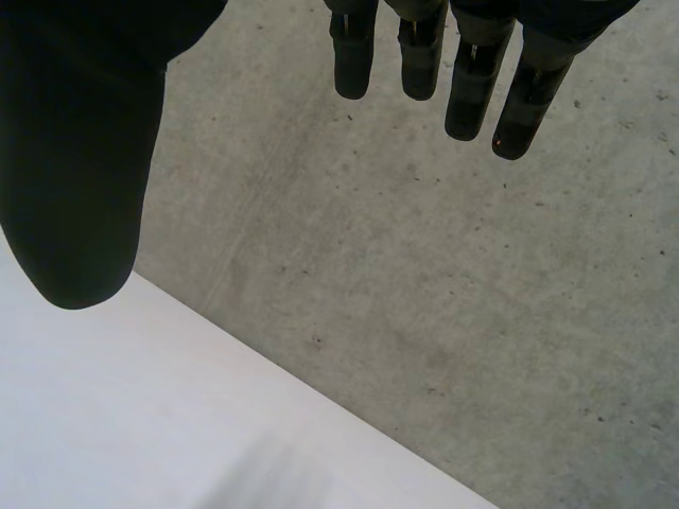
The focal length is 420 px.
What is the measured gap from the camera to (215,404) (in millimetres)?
571

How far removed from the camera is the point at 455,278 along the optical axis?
2.151 ft

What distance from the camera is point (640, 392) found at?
60.2cm

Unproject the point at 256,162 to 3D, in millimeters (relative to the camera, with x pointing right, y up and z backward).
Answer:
(-135, 150, -712)

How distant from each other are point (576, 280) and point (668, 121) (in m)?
0.249

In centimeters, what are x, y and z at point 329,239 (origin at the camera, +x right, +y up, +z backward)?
(-1.1, 2.0, -69.6)

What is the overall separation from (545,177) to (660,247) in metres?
0.183

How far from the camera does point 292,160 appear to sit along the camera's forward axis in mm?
699

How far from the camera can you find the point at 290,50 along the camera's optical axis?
68.5 cm

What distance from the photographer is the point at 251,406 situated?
23.68 inches

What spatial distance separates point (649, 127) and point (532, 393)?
42.0cm

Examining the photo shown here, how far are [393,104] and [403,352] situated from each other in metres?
0.398

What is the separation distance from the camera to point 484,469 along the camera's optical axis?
2.185 feet

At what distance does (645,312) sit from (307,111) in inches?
23.35

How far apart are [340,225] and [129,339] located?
36.3 cm

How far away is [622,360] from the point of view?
0.606m

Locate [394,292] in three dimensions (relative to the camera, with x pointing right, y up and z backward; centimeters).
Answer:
(9.4, -6.7, -67.8)

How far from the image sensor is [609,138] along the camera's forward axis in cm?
59.0
